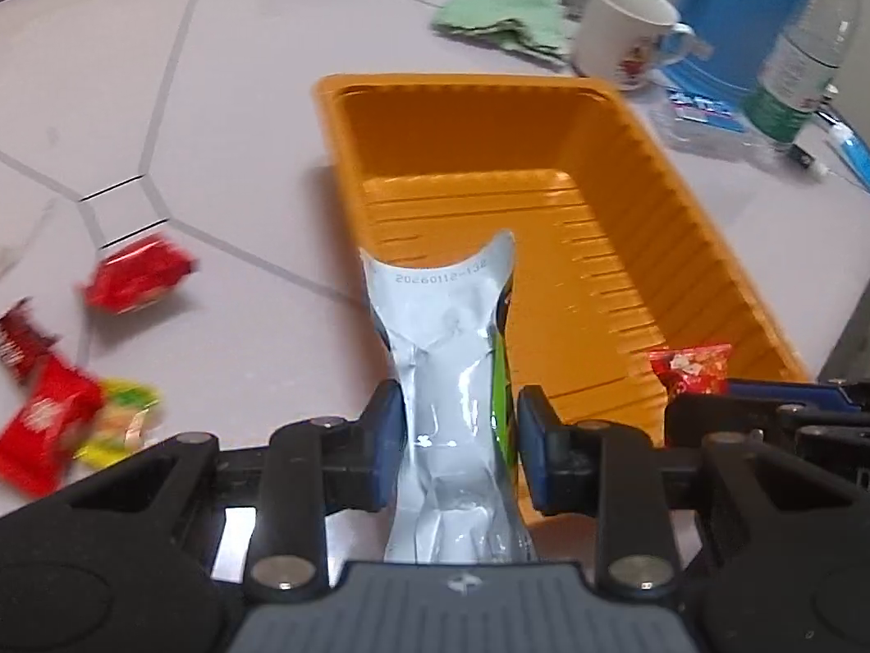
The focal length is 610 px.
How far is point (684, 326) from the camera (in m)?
0.356
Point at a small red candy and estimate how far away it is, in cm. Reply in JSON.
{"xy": [148, 267], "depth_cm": 28.5}
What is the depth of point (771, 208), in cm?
50.4
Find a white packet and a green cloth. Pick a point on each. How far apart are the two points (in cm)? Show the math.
White packet: pixel (440, 323), depth ~ 16.2 cm
Green cloth: pixel (504, 15), depth ~ 55.6 cm
Gap across the image ~ 24.6 cm
Depth gap = 55.6 - 16.2 = 39.4 cm
Straight-line distance = sqrt(gap across the image**2 + depth gap**2) = sqrt(24.6**2 + 39.4**2) = 46.4 cm
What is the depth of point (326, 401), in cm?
29.7
